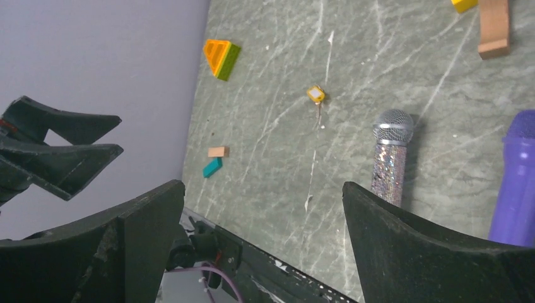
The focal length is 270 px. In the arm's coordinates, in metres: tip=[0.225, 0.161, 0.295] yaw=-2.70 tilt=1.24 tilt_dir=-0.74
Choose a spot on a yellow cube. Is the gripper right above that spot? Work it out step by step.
Yellow cube: at (315, 91)
Going straight down, the gripper lands at: (438, 196)
Error right in the image ≈ -0.175 m
Error up in the image ≈ 0.189 m
Image right, in the arm's axes = (cos(yaw), sin(yaw)) = (cos(-2.70), sin(-2.70)) = (-0.904, -0.427)
Image up, in the arm's axes = (-sin(yaw), cos(yaw)) = (0.427, -0.904)
Move = error right × image right + error up × image up = -0.175 × (-0.904, -0.427) + 0.189 × (0.427, -0.904) = (0.239, -0.096) m
Goal = tip + move = (0.225, 0.161) + (0.239, -0.096) = (0.464, 0.065) m
Distance to move = √(0.239² + (-0.096)²) = 0.258 m
Lined up (within 0.02 m)? 0.258 ≥ 0.02, so no
